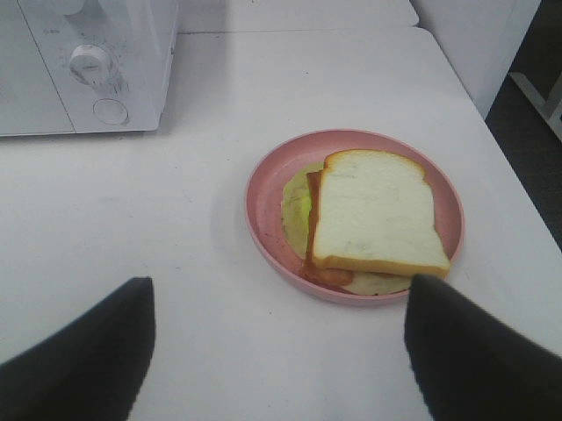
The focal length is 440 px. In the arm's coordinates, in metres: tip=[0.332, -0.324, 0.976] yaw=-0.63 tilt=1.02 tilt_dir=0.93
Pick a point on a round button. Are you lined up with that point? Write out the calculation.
Round button: at (110, 111)
Going straight down, the gripper lands: below the picture
Offset right in the picture ≈ -0.176 m
Offset up in the picture ≈ 0.318 m
Picture right, in the arm's axes = (cos(yaw), sin(yaw)) = (cos(-0.63), sin(-0.63)) = (0.808, -0.589)
Picture up, in the arm's axes = (-sin(yaw), cos(yaw)) = (0.589, 0.808)
Move = offset right · picture right + offset up · picture up = -0.176 · (0.808, -0.589) + 0.318 · (0.589, 0.808) = (0.045, 0.361) m
New position = tip + move = (0.332, -0.324) + (0.045, 0.361) = (0.377, 0.037) m
Distance to move = √(0.045² + 0.361²) = 0.364 m
Lined up (within 0.02 m)? 0.364 ≥ 0.02, so no
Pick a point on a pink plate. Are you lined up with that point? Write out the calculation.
Pink plate: at (309, 148)
Going straight down, the gripper lands: below the picture
Offset right in the picture ≈ 0.043 m
Offset up in the picture ≈ 0.287 m
Picture right, in the arm's axes = (cos(yaw), sin(yaw)) = (cos(-0.63), sin(-0.63)) = (0.808, -0.589)
Picture up, in the arm's axes = (-sin(yaw), cos(yaw)) = (0.589, 0.808)
Move = offset right · picture right + offset up · picture up = 0.043 · (0.808, -0.589) + 0.287 · (0.589, 0.808) = (0.204, 0.207) m
New position = tip + move = (0.332, -0.324) + (0.204, 0.207) = (0.536, -0.117) m
Distance to move = √(0.204² + 0.207²) = 0.291 m
Lined up (within 0.02 m)? 0.291 ≥ 0.02, so no
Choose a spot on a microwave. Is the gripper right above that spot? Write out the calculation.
Microwave: at (86, 63)
Going straight down, the gripper lands: below the picture
Offset right in the picture ≈ -0.177 m
Offset up in the picture ≈ 0.307 m
Picture right, in the arm's axes = (cos(yaw), sin(yaw)) = (cos(-0.63), sin(-0.63)) = (0.808, -0.589)
Picture up, in the arm's axes = (-sin(yaw), cos(yaw)) = (0.589, 0.808)
Move = offset right · picture right + offset up · picture up = -0.177 · (0.808, -0.589) + 0.307 · (0.589, 0.808) = (0.038, 0.352) m
New position = tip + move = (0.332, -0.324) + (0.038, 0.352) = (0.370, 0.028) m
Distance to move = √(0.038² + 0.352²) = 0.354 m
Lined up (within 0.02 m)? 0.354 ≥ 0.02, so no
